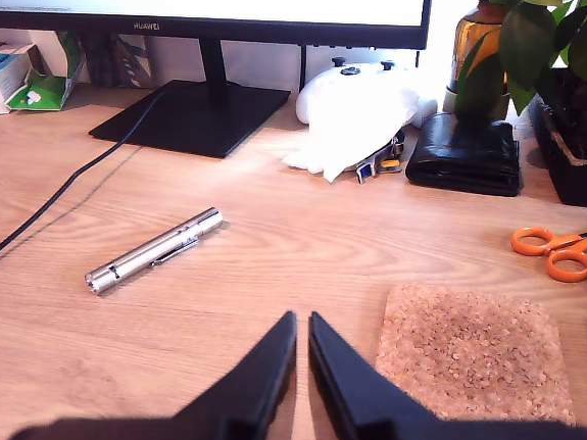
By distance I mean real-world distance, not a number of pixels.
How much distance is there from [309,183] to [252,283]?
0.143m

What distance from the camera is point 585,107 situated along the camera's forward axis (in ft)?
1.323

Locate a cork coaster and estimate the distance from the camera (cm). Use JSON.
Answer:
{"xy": [469, 349], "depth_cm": 26.3}

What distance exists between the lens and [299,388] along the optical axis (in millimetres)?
255

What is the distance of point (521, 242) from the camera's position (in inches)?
13.29

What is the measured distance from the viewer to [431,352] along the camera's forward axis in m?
0.262

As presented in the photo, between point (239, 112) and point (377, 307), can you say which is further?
point (239, 112)

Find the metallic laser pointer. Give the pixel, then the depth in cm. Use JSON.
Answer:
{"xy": [153, 251], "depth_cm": 34.5}

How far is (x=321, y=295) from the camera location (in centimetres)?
31.4

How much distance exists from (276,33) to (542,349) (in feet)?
1.095

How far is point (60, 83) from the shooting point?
665mm

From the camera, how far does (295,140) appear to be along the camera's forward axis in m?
0.514

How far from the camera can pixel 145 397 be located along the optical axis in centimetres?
25.7

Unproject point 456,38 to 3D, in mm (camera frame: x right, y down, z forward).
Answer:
(165, -184, 475)

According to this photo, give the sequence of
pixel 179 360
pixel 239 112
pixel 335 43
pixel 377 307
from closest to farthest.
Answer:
pixel 179 360 → pixel 377 307 → pixel 335 43 → pixel 239 112

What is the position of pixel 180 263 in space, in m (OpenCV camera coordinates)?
(-0.085, 0.033, 0.350)

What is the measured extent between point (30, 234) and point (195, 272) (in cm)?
16.0

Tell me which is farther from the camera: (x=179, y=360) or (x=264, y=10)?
(x=264, y=10)

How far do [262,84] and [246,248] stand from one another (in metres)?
0.357
